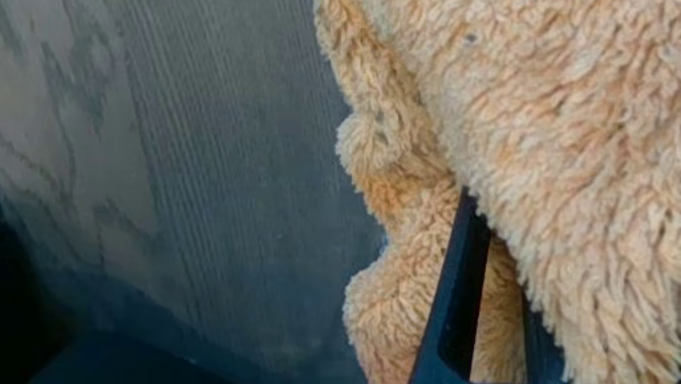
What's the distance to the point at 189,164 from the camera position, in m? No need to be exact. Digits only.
0.50

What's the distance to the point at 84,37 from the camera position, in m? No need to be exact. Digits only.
0.47

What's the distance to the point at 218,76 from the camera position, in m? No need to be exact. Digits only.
0.47

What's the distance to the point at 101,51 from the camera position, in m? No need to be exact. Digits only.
0.48

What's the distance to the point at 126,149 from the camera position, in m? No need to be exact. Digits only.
0.51

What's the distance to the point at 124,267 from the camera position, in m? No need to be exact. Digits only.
0.55

